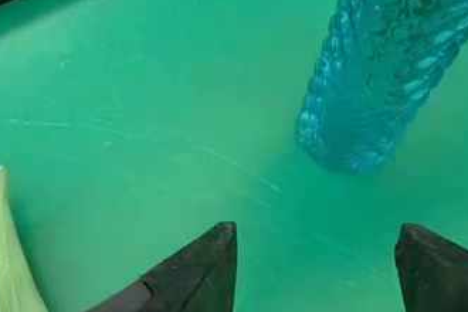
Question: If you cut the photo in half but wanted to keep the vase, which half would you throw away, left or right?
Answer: Left.

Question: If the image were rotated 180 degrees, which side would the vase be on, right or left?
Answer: Left.

